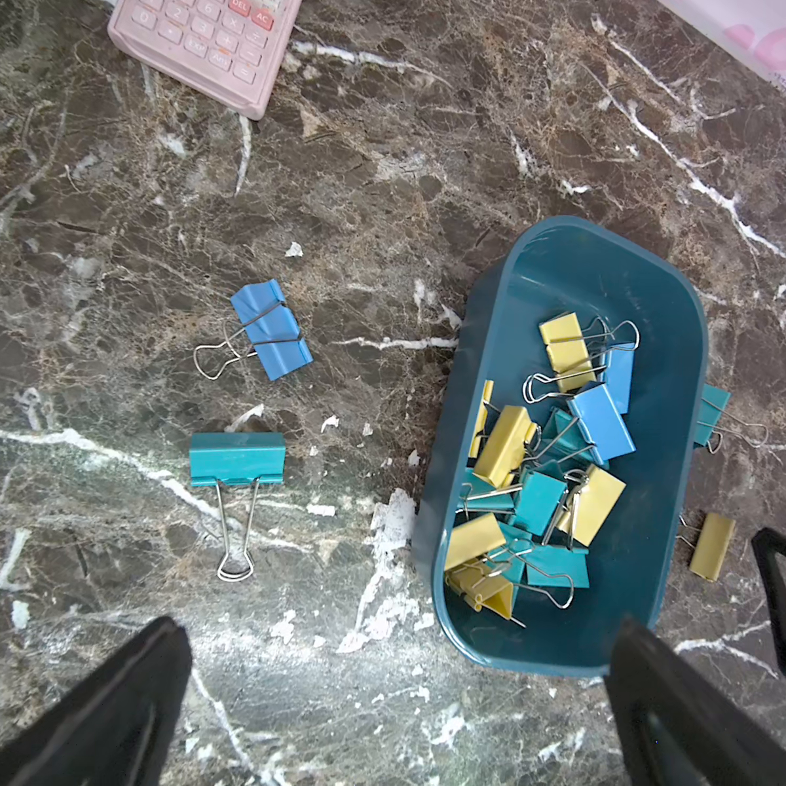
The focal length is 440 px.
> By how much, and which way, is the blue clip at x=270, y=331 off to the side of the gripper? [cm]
left by 6.9 cm
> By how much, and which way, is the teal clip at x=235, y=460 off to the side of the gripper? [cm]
left by 8.9 cm
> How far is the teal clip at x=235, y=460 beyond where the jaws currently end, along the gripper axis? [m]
about 0.142 m
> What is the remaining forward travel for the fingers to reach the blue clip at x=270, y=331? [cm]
about 17.3 cm
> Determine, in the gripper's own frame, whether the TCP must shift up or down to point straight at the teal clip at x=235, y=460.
down
